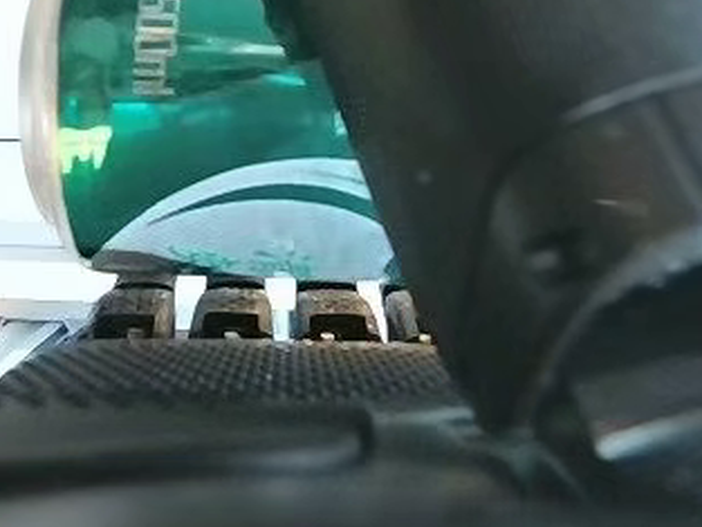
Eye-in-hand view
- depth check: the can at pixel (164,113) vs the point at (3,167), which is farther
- The point at (3,167) sits farther back.
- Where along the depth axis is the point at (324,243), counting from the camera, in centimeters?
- Estimated at 10.6 centimeters.
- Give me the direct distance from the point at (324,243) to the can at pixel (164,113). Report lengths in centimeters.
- I'd say 3.1 centimeters.
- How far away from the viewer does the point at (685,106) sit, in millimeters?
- It's about 51 millimeters away.
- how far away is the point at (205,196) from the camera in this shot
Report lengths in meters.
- It's roughly 0.103 meters from the lens.
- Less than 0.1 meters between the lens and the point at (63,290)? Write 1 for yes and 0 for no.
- 0
